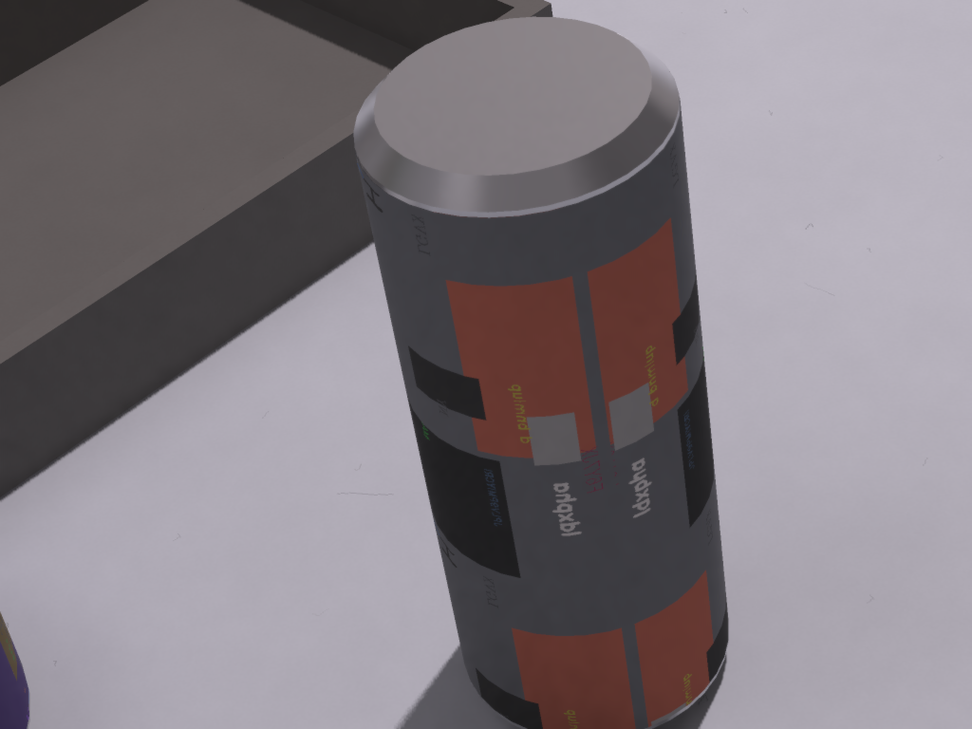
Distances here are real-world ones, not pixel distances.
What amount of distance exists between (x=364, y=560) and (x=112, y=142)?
0.184 metres

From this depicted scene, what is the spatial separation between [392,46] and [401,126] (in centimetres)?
27.3

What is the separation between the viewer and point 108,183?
57.6 cm

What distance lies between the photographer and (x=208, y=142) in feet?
1.917

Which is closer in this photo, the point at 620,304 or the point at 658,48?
the point at 620,304

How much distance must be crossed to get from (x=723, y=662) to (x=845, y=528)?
4.4 centimetres

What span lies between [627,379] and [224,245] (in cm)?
18.0

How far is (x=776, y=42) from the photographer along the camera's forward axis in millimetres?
589

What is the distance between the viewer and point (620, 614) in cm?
38.6

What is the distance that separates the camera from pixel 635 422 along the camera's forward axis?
14.18 inches

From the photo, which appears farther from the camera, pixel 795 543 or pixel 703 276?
pixel 703 276

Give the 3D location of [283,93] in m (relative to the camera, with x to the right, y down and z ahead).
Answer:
(-0.056, -0.075, 0.598)

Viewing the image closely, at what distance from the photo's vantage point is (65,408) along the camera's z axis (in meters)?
0.494

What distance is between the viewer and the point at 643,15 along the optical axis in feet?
1.998

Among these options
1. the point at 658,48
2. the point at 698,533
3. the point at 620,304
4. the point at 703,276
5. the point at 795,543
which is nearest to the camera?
the point at 620,304

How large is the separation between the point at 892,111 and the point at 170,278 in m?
0.193

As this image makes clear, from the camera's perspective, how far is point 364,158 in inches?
13.46

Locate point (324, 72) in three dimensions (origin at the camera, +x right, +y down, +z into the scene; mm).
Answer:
(-45, -82, 603)

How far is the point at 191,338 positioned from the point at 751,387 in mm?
134

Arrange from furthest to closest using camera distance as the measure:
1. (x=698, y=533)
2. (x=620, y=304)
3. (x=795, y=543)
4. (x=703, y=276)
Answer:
(x=703, y=276) → (x=795, y=543) → (x=698, y=533) → (x=620, y=304)

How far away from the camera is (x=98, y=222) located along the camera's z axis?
563 millimetres

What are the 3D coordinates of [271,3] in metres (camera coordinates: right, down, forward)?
(-0.064, -0.107, 0.636)
